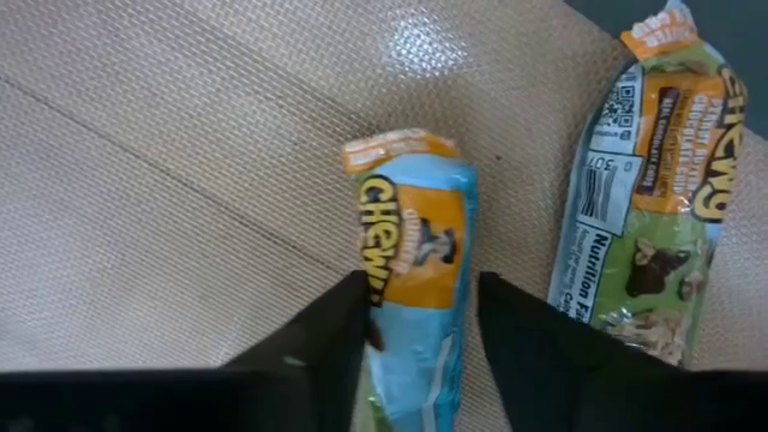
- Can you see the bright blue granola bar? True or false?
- true
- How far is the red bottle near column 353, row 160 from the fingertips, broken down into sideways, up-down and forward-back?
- This photo doesn't show any red bottle.
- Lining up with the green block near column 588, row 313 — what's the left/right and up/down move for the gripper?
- I don't see the green block anywhere in the frame.
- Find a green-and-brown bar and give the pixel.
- column 653, row 191
